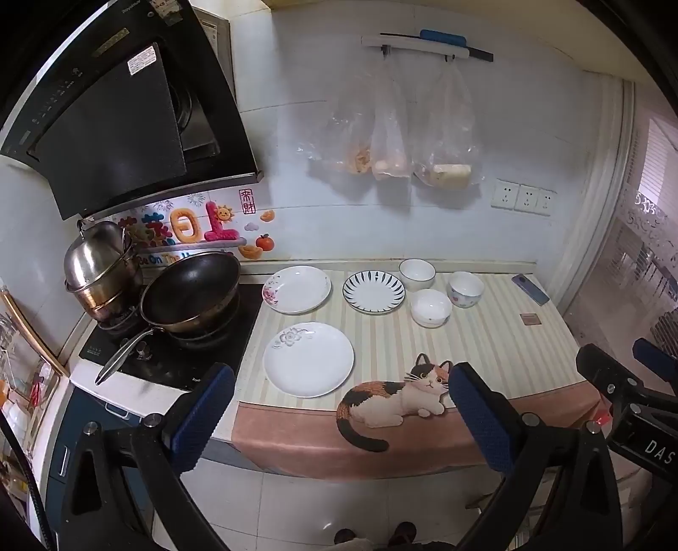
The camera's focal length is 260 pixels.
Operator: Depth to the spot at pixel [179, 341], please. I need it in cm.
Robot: It's about 62.6 cm away.
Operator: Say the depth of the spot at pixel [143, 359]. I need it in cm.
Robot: Maybe 56.4 cm.
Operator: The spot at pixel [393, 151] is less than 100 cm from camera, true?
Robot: Yes
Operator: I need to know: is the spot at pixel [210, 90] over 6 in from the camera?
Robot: Yes
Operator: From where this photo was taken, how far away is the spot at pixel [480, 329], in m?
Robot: Its depth is about 0.641 m.
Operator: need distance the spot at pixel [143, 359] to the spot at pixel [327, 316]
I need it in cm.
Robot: roughly 55.6 cm
